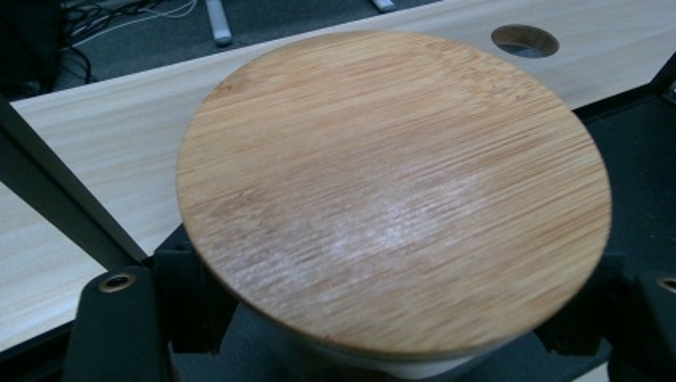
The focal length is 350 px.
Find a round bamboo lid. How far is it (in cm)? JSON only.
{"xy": [389, 191], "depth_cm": 4.4}
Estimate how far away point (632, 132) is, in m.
0.18
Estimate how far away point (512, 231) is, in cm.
4.0
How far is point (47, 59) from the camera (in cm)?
128.1
